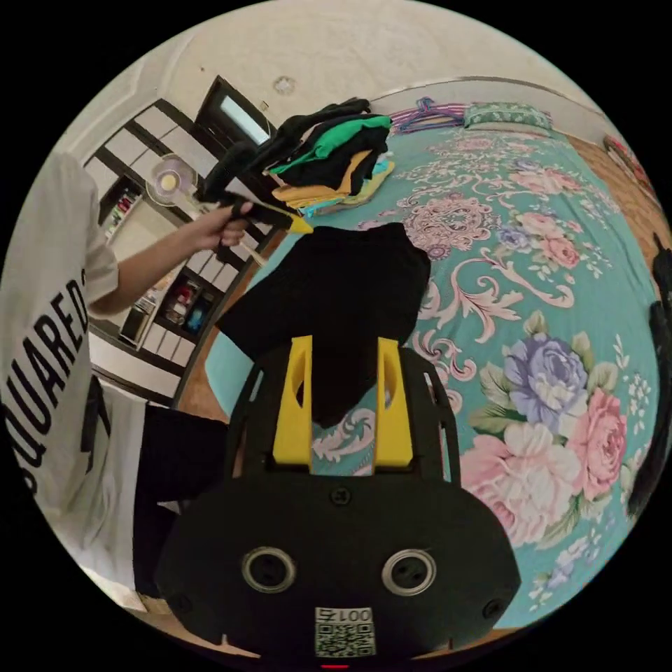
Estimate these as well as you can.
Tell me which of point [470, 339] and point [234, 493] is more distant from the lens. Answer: Point [470, 339], it's more distant.
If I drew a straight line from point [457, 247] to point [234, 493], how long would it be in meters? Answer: About 0.46 metres, straight-line.
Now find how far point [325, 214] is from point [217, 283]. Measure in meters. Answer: It's about 2.44 metres.
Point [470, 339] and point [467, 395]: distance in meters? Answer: roughly 0.08 metres
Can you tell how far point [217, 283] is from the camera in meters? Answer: I'd estimate 2.45 metres.
